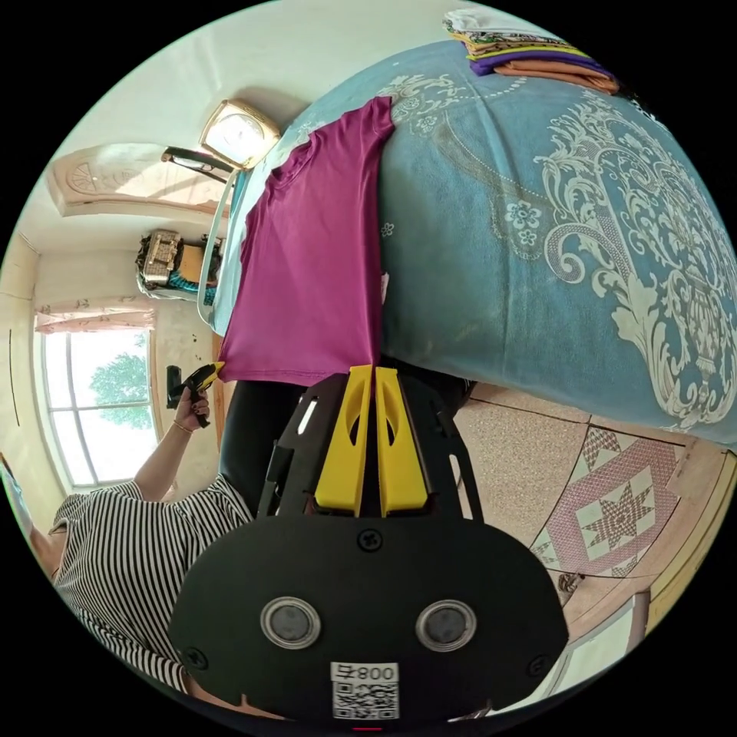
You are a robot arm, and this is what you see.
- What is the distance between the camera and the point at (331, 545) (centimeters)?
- 4.3cm
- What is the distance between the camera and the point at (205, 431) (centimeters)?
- 228.3cm
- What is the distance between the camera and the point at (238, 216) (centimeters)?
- 67.0cm
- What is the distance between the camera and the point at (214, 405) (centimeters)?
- 235.3cm
